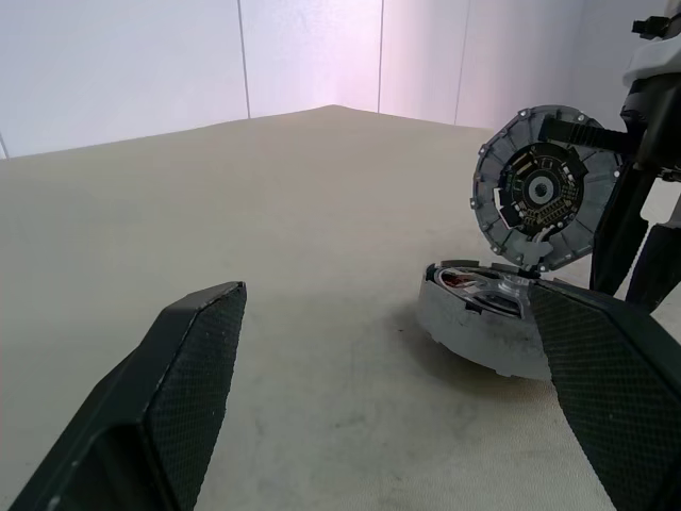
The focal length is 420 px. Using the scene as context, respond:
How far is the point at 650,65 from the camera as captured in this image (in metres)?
0.169

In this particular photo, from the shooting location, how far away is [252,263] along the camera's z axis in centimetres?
30.7

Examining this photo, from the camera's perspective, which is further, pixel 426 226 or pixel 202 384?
pixel 426 226

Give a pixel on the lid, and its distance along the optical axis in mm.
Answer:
(543,193), 206 mm

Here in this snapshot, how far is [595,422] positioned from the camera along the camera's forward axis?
7.6 cm

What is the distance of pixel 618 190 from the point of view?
0.593ft

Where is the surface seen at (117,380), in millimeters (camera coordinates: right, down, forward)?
(-34, 18, 63)

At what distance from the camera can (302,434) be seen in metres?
0.176

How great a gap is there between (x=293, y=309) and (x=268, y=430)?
89mm

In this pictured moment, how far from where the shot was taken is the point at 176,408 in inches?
2.57

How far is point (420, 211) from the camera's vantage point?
39.0 cm

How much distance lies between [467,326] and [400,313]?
64mm

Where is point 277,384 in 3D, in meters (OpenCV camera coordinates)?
(-0.031, 0.060, 0.201)

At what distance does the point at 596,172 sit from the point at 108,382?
0.210 meters

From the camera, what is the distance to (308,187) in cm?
45.5

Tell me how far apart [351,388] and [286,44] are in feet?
2.503

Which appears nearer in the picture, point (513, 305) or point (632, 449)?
point (632, 449)

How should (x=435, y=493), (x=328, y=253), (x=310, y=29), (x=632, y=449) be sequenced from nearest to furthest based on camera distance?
(x=632, y=449), (x=435, y=493), (x=328, y=253), (x=310, y=29)
